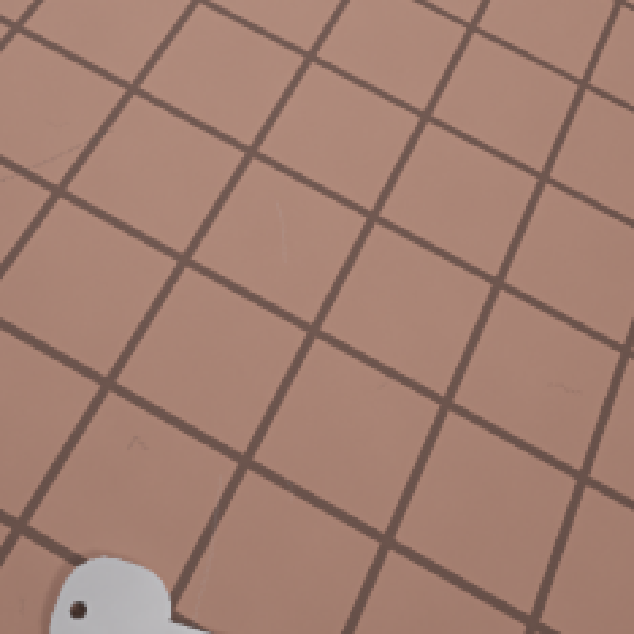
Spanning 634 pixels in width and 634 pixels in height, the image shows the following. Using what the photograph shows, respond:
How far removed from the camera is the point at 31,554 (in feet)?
0.806

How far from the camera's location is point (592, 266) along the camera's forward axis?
12.04 inches

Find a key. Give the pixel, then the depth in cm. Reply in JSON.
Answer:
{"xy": [139, 627], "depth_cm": 24.2}

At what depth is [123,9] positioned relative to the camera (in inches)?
11.96

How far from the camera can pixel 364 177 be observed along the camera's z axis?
30.1 cm
